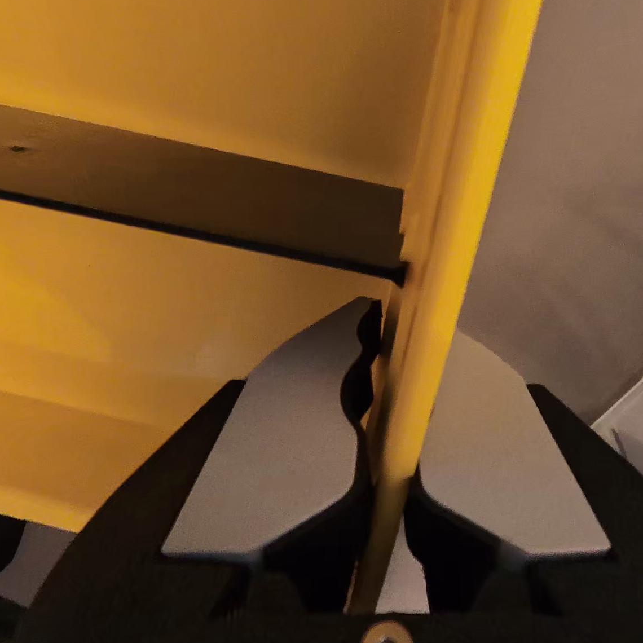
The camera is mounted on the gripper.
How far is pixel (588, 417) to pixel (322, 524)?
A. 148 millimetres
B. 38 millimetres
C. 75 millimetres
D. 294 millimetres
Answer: A
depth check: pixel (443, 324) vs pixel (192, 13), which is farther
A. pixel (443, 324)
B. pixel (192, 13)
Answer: B
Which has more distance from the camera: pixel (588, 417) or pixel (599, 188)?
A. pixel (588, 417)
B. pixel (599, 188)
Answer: A
